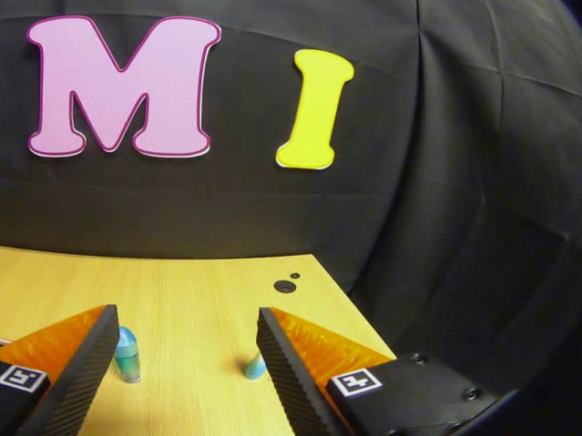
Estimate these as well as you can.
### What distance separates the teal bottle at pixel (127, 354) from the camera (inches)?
About 11.2 in from the camera.

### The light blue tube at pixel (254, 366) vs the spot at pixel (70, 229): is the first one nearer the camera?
Yes

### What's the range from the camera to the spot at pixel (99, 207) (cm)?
52.2 cm, roughly.

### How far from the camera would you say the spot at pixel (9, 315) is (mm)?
Roughly 346 mm from the viewpoint.

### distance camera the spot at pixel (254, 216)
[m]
Maybe 0.687 m.

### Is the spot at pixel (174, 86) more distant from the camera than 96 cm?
No

